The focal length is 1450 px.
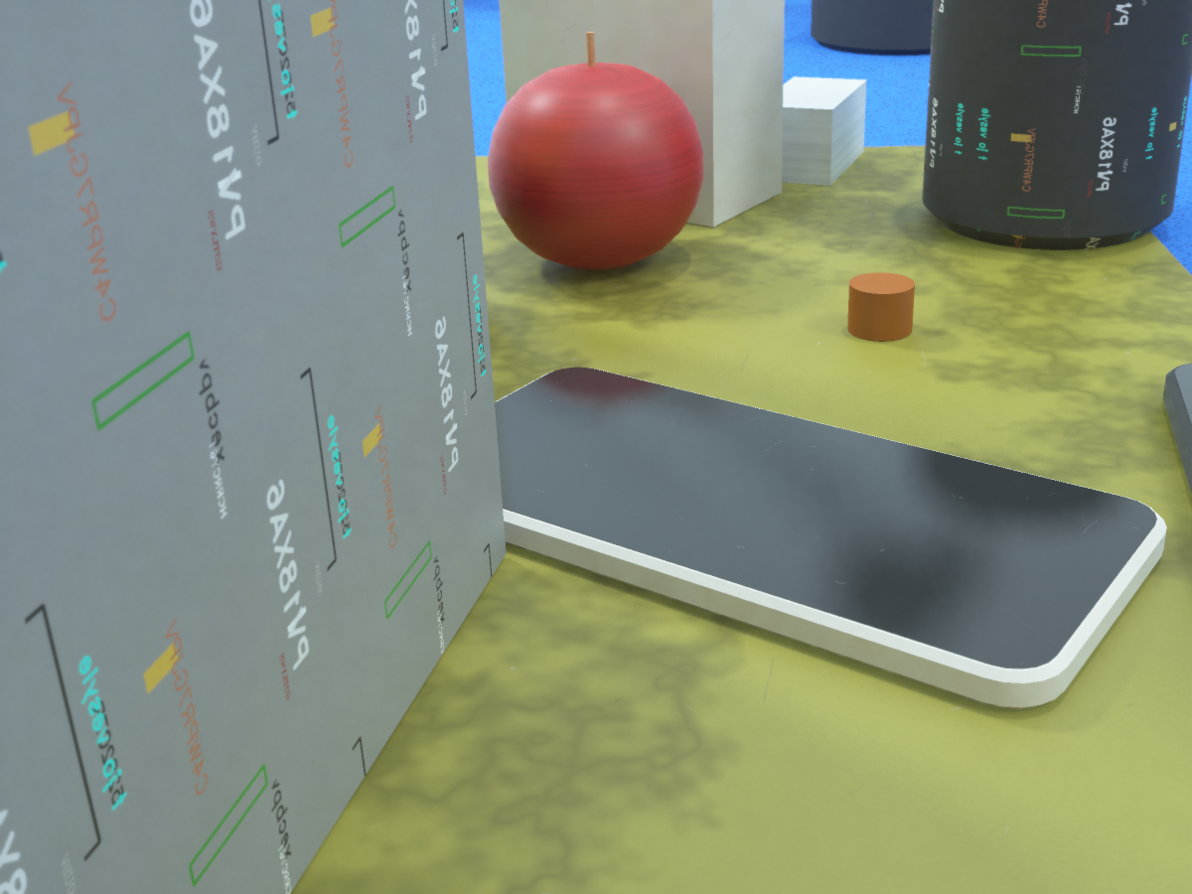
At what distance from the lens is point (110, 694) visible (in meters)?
0.166

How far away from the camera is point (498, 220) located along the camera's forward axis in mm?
527

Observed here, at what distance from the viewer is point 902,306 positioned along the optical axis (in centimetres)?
40.2

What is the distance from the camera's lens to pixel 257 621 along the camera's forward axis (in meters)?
0.199

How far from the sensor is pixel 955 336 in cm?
40.7

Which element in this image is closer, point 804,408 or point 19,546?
point 19,546

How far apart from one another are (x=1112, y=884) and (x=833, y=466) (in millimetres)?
125

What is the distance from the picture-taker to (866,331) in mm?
406

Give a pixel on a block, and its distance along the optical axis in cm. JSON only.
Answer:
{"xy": [821, 128], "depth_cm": 54.2}

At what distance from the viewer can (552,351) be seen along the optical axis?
409mm

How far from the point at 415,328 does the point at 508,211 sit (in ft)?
0.703

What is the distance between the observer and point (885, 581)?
0.274 meters

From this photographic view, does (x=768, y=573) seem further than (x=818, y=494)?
No

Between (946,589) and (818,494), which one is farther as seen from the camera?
(818,494)

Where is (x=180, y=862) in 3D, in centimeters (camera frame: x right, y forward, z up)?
(-5.3, 18.4, -5.3)

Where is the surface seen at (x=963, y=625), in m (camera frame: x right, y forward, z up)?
(0.066, 0.260, -0.032)

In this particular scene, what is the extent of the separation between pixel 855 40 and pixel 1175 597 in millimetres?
566

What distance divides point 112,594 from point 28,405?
0.027 m

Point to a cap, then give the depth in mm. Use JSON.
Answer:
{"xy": [880, 306], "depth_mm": 401}
